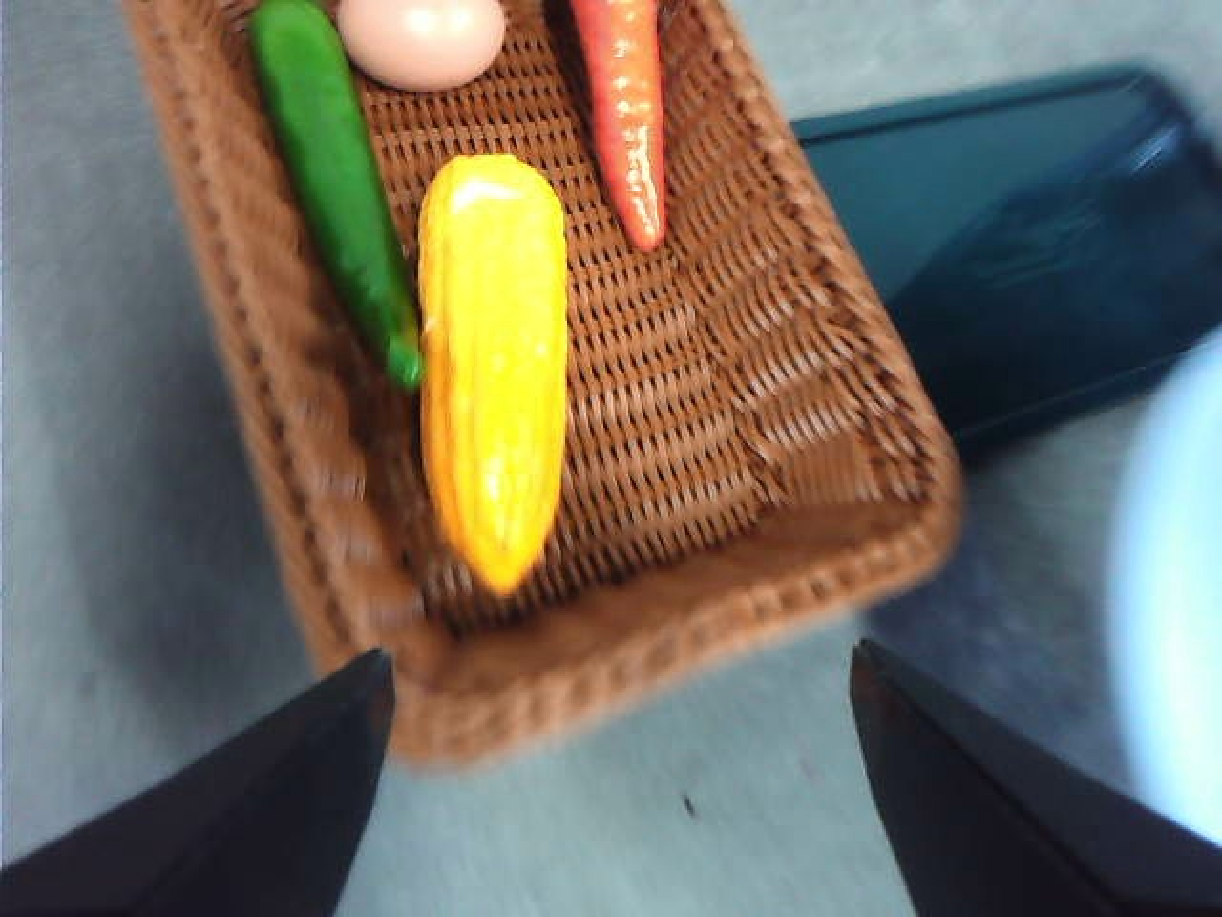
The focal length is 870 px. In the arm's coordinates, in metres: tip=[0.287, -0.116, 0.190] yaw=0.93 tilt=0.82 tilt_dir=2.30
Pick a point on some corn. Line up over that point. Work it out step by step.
Corn: at (493, 363)
Where the gripper would land: (516, 778)
Offset right in the picture ≈ -0.018 m
Offset up in the picture ≈ 0.110 m
Picture right, in the arm's axes = (cos(yaw), sin(yaw)) = (cos(0.93), sin(0.93)) = (0.598, 0.802)
Picture up, in the arm's axes = (-sin(yaw), cos(yaw)) = (-0.802, 0.598)
Move = offset right × picture right + offset up × picture up = -0.018 × (0.598, 0.802) + 0.110 × (-0.802, 0.598) = (-0.099, 0.051) m
Target = tip + move = (0.287, -0.116) + (-0.099, 0.051) = (0.188, -0.065) m
Distance to move = √((-0.099)² + 0.051²) = 0.111 m
Lined up before moving (within 0.02 m)? 0.111 ≥ 0.02, so no
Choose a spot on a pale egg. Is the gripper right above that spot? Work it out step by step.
Pale egg: at (422, 35)
Where the gripper would land: (516, 778)
Offset right in the picture ≈ -0.051 m
Offset up in the picture ≈ 0.244 m
Picture right, in the arm's axes = (cos(yaw), sin(yaw)) = (cos(0.93), sin(0.93)) = (0.598, 0.802)
Picture up, in the arm's axes = (-sin(yaw), cos(yaw)) = (-0.802, 0.598)
Move = offset right × picture right + offset up × picture up = -0.051 × (0.598, 0.802) + 0.244 × (-0.802, 0.598) = (-0.226, 0.105) m
Target = tip + move = (0.287, -0.116) + (-0.226, 0.105) = (0.061, -0.011) m
Distance to move = √((-0.226)² + 0.105²) = 0.249 m
Lined up (within 0.02 m)? 0.249 ≥ 0.02, so no
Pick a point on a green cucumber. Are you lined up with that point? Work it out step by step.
Green cucumber: at (340, 182)
Where the gripper would land: (516, 778)
Offset right in the picture ≈ -0.071 m
Offset up in the picture ≈ 0.179 m
Picture right, in the arm's axes = (cos(yaw), sin(yaw)) = (cos(0.93), sin(0.93)) = (0.598, 0.802)
Picture up, in the arm's axes = (-sin(yaw), cos(yaw)) = (-0.802, 0.598)
Move = offset right × picture right + offset up × picture up = -0.071 × (0.598, 0.802) + 0.179 × (-0.802, 0.598) = (-0.186, 0.050) m
Target = tip + move = (0.287, -0.116) + (-0.186, 0.050) = (0.101, -0.066) m
Distance to move = √((-0.186)² + 0.050²) = 0.193 m
Lined up (within 0.02 m)? 0.193 ≥ 0.02, so no
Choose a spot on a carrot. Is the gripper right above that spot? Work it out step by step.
Carrot: at (627, 115)
Where the gripper would land: (516, 778)
Offset right in the picture ≈ 0.025 m
Offset up in the picture ≈ 0.223 m
Picture right, in the arm's axes = (cos(yaw), sin(yaw)) = (cos(0.93), sin(0.93)) = (0.598, 0.802)
Picture up, in the arm's axes = (-sin(yaw), cos(yaw)) = (-0.802, 0.598)
Move = offset right × picture right + offset up × picture up = 0.025 × (0.598, 0.802) + 0.223 × (-0.802, 0.598) = (-0.164, 0.153) m
Target = tip + move = (0.287, -0.116) + (-0.164, 0.153) = (0.123, 0.037) m
Distance to move = √((-0.164)² + 0.153²) = 0.224 m
Lined up (within 0.02 m)? 0.224 ≥ 0.02, so no
